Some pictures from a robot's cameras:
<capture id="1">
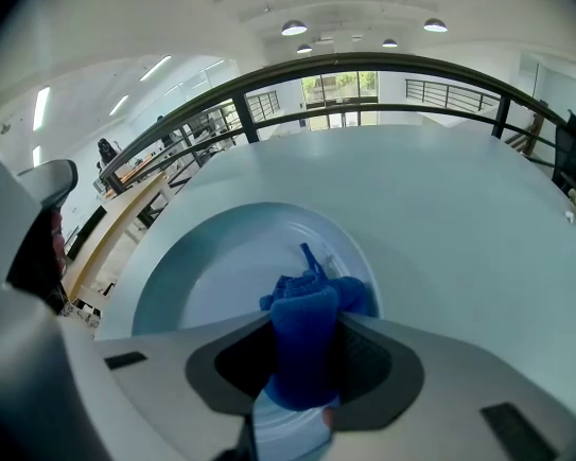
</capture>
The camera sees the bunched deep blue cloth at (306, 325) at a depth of 7.9 cm.
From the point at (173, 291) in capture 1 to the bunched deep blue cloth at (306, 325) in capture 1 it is 18.5 cm.
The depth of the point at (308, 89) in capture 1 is 476.4 cm.
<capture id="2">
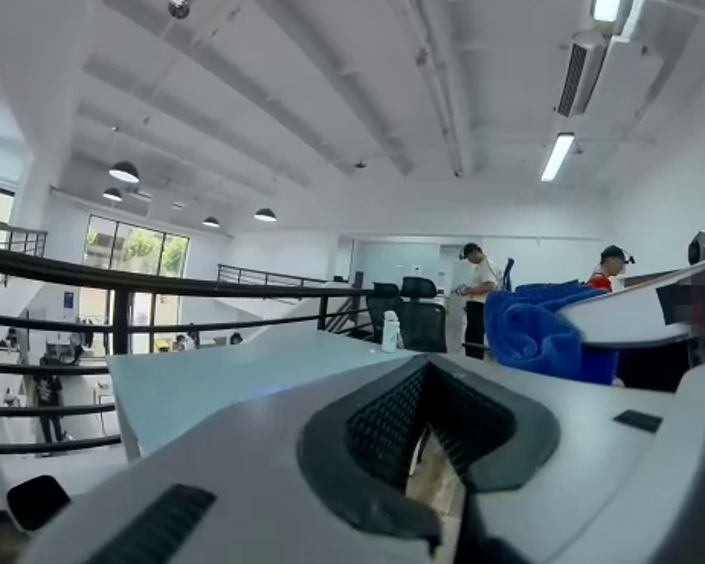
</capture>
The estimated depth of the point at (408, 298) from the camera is 203.6 cm.
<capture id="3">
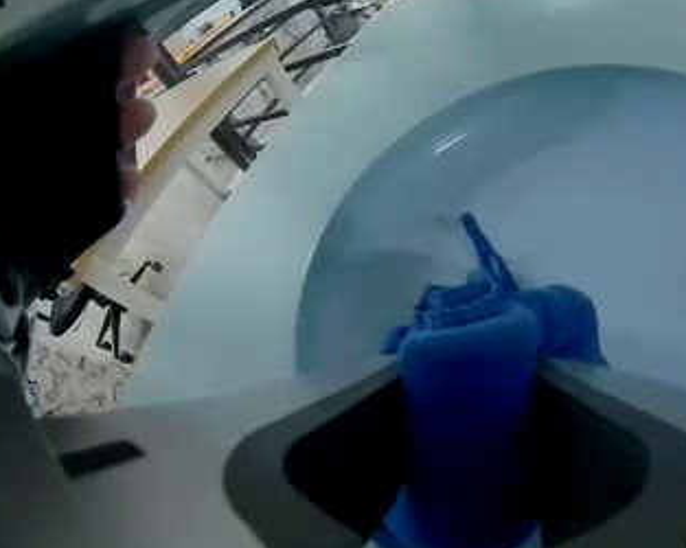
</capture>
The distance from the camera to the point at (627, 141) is 12.5 cm.
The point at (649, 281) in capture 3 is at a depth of 9.9 cm.
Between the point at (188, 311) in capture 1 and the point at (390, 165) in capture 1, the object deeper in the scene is the point at (390, 165) in capture 1.
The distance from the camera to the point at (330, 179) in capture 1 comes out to 27.2 cm.
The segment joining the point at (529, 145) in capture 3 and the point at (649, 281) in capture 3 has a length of 10.7 cm.
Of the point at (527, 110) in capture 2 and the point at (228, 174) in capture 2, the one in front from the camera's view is the point at (527, 110) in capture 2.
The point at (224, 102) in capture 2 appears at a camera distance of 289.1 cm.
